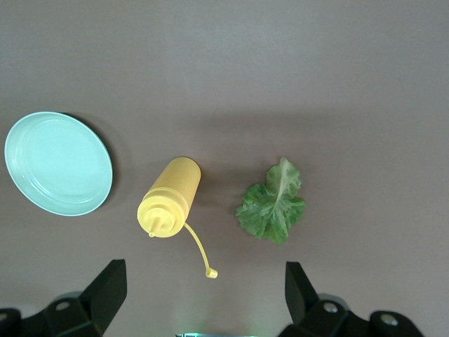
**Looking at the image, is the bottle at pixel [164, 207] situated on the gripper's left or right?**
left

**For alignment with the lettuce at pixel [271, 207], would you move the gripper left or right?**
right

**How far forward of the tool tip is the bottle at pixel [164, 207], along the tool axis? Answer in centimeters.**
17.6

**How far forward of the tool tip is the lettuce at pixel [271, 207], along the tool axis? Answer in centimeters.**
32.9

